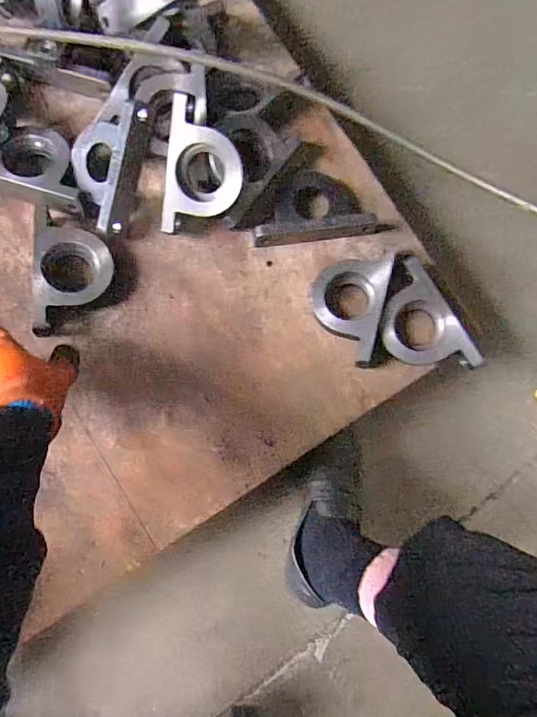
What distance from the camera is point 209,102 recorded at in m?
0.56

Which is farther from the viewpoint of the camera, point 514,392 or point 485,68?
point 485,68

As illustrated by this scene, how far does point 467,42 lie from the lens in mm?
832

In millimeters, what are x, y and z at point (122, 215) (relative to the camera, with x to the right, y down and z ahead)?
(-177, -173, 567)

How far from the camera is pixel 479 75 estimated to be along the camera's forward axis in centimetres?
79.2

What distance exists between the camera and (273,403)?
0.57 m

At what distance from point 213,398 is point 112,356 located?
5.20 inches

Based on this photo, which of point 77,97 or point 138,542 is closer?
point 138,542

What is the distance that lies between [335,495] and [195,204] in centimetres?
39.8

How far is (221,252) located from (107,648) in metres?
0.46

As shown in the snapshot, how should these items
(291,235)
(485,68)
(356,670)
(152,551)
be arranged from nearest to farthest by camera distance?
1. (152,551)
2. (291,235)
3. (356,670)
4. (485,68)

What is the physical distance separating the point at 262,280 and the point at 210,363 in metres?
0.12

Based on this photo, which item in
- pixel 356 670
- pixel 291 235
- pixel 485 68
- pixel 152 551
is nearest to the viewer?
pixel 152 551

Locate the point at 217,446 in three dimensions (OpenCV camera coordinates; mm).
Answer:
(-61, 104, 557)

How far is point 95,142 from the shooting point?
55.9 centimetres

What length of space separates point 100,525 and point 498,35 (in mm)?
1007

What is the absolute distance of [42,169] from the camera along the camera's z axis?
22.13 inches

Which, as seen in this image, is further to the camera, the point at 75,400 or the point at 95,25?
the point at 95,25

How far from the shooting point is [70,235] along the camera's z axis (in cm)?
56.5

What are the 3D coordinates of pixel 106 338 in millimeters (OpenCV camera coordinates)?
(-196, -24, 566)

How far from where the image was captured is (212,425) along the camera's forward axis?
1.836ft

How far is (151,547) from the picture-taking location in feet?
1.73

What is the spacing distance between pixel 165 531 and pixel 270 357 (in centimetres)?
23.6
